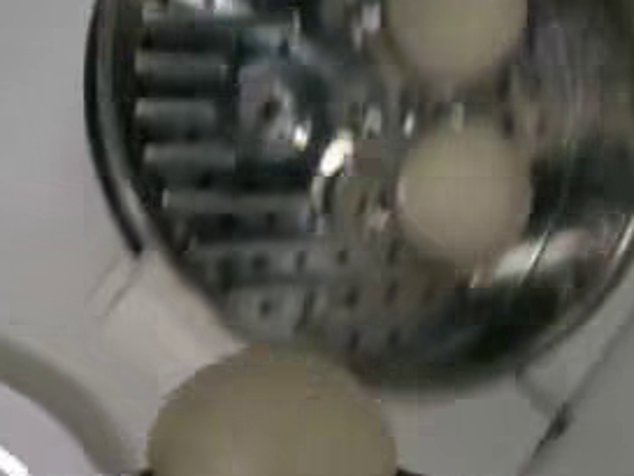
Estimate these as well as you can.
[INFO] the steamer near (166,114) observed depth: 39.3 cm
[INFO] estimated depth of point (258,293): 40.6 cm
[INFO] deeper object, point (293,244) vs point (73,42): point (73,42)
